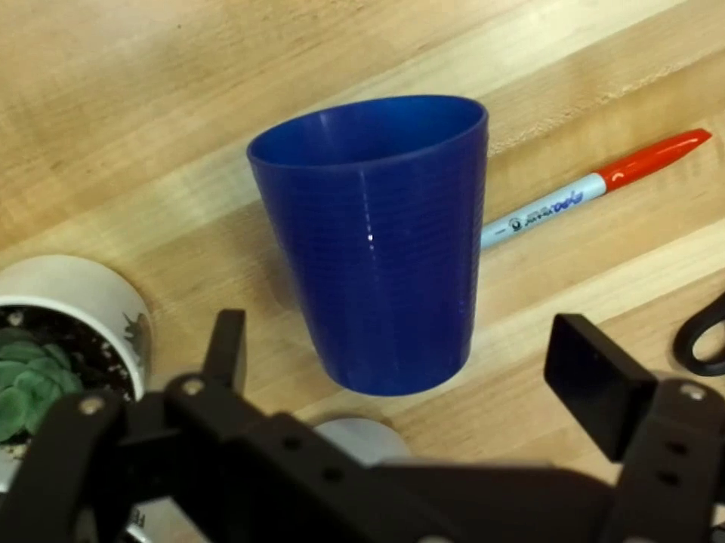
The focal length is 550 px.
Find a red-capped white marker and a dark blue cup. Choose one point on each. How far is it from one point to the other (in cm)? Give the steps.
Red-capped white marker: pixel (569, 197), depth ≈ 24.5 cm
Dark blue cup: pixel (380, 264), depth ≈ 17.3 cm
Offset in the image plane ≈ 9.9 cm
Depth offset = 24.5 − 17.3 = 7.2 cm
Distance = √(offset in the image plane² + depth offset²) = √(9.9² + 7.2²) = 12.2 cm
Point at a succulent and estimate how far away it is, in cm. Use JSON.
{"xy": [13, 377], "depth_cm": 20.5}
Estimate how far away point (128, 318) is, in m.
0.214
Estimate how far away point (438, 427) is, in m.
0.292
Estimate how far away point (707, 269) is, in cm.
27.9
